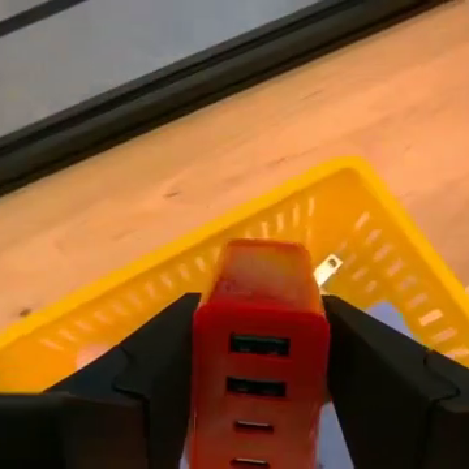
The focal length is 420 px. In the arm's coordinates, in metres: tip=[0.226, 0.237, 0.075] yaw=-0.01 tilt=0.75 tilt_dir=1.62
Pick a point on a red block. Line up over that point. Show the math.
Red block: pixel (258, 341)
Going straight down, the gripper lands at: (257, 312)
Error right in the picture: about -0.001 m
Error up in the picture: about -0.012 m
Picture right, in the arm's axes = (cos(yaw), sin(yaw)) = (cos(-0.01), sin(-0.01)) = (1.000, -0.010)
Picture up, in the arm's axes = (-sin(yaw), cos(yaw)) = (0.010, 1.000)
Move = error right * picture right + error up * picture up = -0.001 * (1.000, -0.010) + (-0.012) * (0.010, 1.000) = (-0.001, -0.012) m
New position = tip + move = (0.226, 0.237) + (-0.001, -0.012) = (0.225, 0.225) m
Distance to move = sqrt((-0.001)^2 + (-0.012)^2) = 0.012 m
Lined up before moving (within 0.02 m)? 0.012 < 0.02, so yes
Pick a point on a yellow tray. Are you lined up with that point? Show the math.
Yellow tray: pixel (390, 261)
Going straight down, the gripper lands at: (257, 312)
Error right in the picture: about 0.051 m
Error up in the picture: about 0.028 m
Picture right, in the arm's axes = (cos(yaw), sin(yaw)) = (cos(-0.01), sin(-0.01)) = (1.000, -0.010)
Picture up, in the arm's axes = (-sin(yaw), cos(yaw)) = (0.010, 1.000)
Move = error right * picture right + error up * picture up = 0.051 * (1.000, -0.010) + 0.028 * (0.010, 1.000) = (0.051, 0.027) m
New position = tip + move = (0.226, 0.237) + (0.051, 0.027) = (0.277, 0.264) m
Distance to move = sqrt(0.051^2 + 0.027^2) = 0.058 m
Lined up (within 0.02 m)? 0.058 >= 0.02, so no
